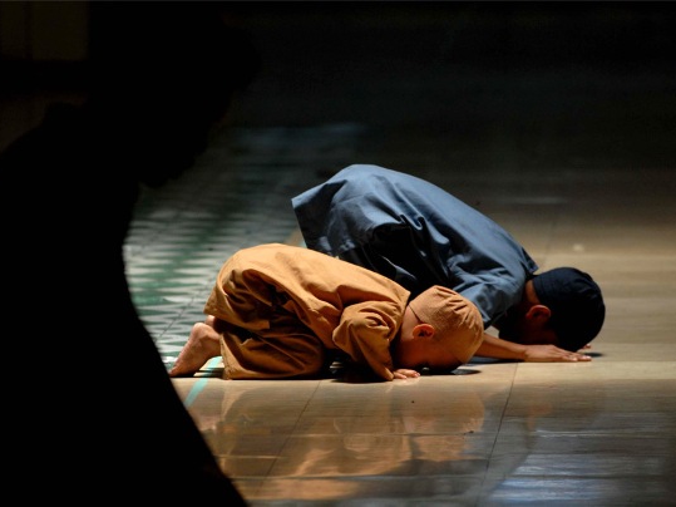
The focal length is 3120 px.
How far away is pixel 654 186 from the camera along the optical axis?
1965 cm

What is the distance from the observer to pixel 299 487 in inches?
350

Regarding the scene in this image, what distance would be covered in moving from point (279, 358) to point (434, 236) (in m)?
0.78

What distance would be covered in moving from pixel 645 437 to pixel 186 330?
3.50 metres

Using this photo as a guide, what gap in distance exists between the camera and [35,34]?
33719mm

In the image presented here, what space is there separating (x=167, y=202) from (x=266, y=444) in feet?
31.4

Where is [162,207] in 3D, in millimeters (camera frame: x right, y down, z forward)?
(-1063, -277, 18905)

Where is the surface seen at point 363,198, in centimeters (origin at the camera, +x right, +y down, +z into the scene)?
(9, -21, 1177)

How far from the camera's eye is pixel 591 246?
52.8 ft

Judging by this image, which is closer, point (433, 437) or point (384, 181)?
point (433, 437)

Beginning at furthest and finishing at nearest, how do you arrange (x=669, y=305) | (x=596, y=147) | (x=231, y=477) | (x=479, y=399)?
1. (x=596, y=147)
2. (x=669, y=305)
3. (x=479, y=399)
4. (x=231, y=477)

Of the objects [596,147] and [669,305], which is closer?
[669,305]

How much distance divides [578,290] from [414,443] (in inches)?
77.2

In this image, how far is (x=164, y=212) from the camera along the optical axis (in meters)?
18.6

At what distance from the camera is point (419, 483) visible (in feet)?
29.3

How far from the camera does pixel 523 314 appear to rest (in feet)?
38.8

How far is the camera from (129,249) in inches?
646

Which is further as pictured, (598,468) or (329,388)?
(329,388)

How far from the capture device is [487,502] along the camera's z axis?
8.61m

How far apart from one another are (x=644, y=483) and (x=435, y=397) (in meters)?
1.99

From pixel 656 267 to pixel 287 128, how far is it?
34.7 feet

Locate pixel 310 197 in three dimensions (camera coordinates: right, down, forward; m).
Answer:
(-0.11, -0.22, 12.13)

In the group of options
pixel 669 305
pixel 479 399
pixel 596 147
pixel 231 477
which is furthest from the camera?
pixel 596 147
